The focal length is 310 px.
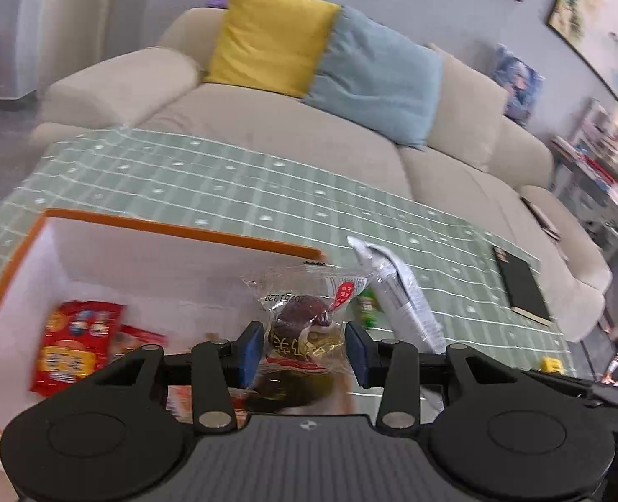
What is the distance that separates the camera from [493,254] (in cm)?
66.5

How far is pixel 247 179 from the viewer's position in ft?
1.863

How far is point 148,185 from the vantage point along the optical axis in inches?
18.56

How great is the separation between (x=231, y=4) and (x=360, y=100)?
1.911 ft

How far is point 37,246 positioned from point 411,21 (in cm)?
146.4

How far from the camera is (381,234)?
0.572 metres

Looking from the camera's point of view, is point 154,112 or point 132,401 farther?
point 154,112

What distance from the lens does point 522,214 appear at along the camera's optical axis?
0.954 m

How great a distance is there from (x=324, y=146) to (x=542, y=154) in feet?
4.125

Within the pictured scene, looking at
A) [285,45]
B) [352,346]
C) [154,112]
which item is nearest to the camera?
[352,346]

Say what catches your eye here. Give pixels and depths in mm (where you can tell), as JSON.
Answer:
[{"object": "clear-wrapped brown snack", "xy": [301, 322]}, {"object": "beige sofa", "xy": [264, 113], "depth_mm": 807}]

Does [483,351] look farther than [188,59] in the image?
No

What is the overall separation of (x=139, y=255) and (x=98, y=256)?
0.167 feet

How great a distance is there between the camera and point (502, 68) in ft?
3.476

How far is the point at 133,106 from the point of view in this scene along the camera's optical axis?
63.6cm

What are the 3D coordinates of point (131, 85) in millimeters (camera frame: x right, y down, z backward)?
(-473, -443, -655)

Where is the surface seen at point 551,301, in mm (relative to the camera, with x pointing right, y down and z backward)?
(805, 163, -804)

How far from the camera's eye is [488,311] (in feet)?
1.670
